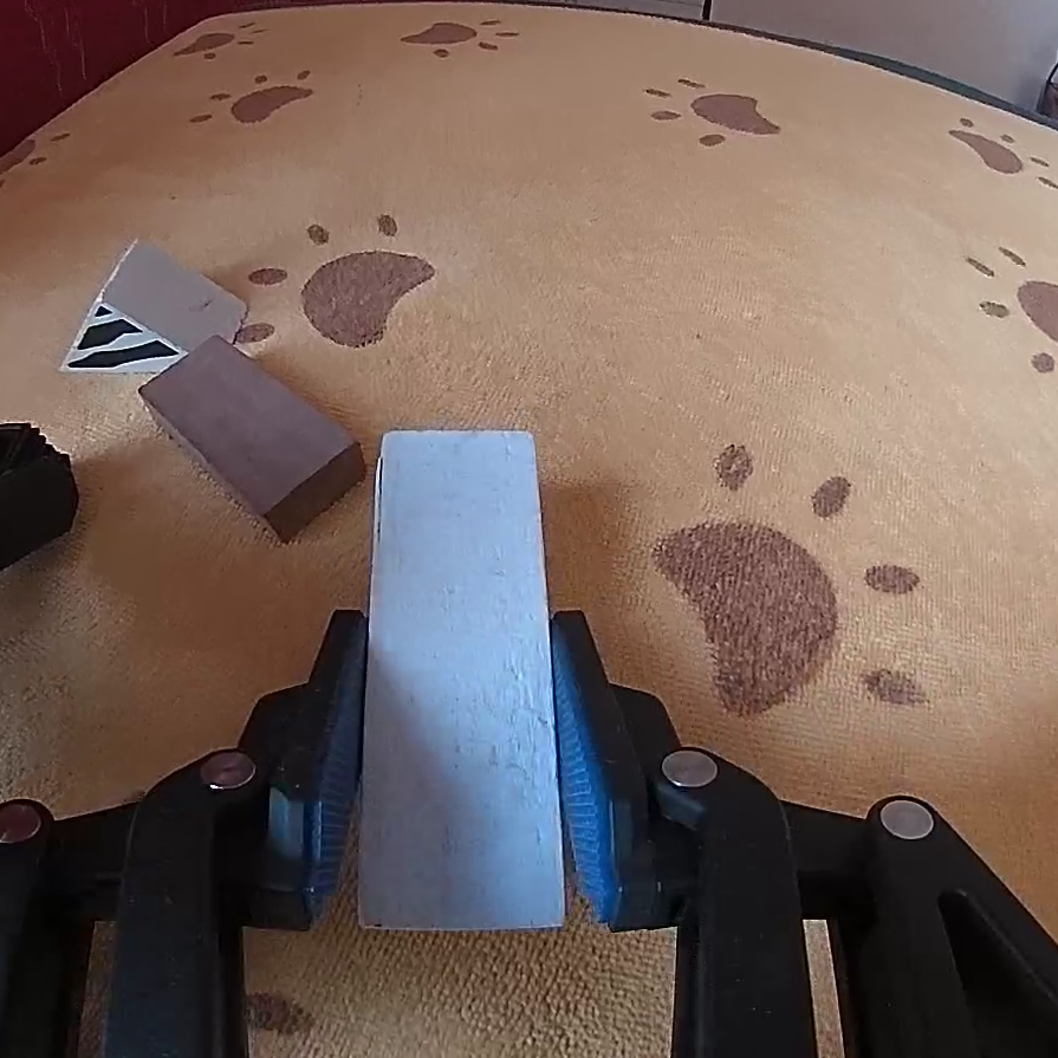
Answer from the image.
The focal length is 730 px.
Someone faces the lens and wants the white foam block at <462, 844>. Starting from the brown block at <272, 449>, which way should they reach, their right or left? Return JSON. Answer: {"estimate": "left"}
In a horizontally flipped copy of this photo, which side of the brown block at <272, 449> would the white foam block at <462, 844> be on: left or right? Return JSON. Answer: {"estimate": "left"}
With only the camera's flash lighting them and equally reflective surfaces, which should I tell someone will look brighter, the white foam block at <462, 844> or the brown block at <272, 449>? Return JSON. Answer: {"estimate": "the white foam block"}
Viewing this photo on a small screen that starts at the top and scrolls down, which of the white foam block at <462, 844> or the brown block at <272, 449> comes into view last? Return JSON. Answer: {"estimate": "the white foam block"}
